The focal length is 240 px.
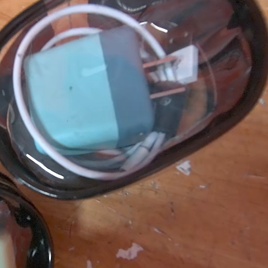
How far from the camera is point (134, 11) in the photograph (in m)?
0.10

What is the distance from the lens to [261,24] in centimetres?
10.2

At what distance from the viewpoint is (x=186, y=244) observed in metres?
0.12

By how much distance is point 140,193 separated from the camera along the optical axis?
11.8 cm

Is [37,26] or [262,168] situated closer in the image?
[37,26]

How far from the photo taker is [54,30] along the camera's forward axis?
95 mm

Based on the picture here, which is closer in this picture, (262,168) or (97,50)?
(97,50)

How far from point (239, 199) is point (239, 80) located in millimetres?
52

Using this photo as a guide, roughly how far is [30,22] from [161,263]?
111 mm

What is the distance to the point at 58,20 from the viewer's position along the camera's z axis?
0.313ft

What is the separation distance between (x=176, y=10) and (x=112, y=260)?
10.0 cm

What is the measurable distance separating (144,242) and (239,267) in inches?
1.52

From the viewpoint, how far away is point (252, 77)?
0.10m

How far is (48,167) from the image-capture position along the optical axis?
84 millimetres

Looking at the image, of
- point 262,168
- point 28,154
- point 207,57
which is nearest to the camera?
point 28,154

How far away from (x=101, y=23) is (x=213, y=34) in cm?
4.1

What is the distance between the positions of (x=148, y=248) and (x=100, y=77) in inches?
2.89

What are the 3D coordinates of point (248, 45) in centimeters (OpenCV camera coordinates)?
(3.5, -2.7, 10.2)

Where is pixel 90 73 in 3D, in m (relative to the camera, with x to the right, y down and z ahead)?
(-0.017, -0.021, 0.093)

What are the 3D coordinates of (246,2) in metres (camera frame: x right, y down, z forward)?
(0.035, -0.041, 0.104)

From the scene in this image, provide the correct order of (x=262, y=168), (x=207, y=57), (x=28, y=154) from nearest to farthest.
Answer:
1. (x=28, y=154)
2. (x=207, y=57)
3. (x=262, y=168)

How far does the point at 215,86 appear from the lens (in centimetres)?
10.0

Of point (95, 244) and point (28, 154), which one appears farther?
point (95, 244)
